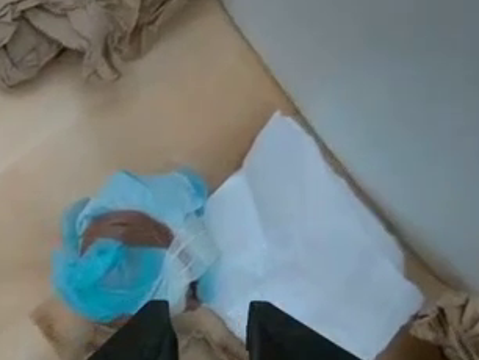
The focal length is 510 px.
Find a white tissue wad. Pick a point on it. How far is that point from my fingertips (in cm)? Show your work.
Where the fingertips would meet: pixel (213, 325), depth ≈ 11.0 cm
White tissue wad: pixel (310, 260), depth ≈ 18.3 cm
Ahead = object depth - fingertip depth = 18.3 - 11.0 = 7.3 cm
Right of the fingertips ≈ 4.2 cm
Down from the fingertips ≈ -1.1 cm
Total distance = sqrt(ahead^2 + right^2 + down^2) = sqrt(7.3^2 + 4.2^2 + (-1.1)^2) = 8.5 cm
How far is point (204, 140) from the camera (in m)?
0.183
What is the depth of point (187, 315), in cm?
17.6
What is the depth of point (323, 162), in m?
0.189
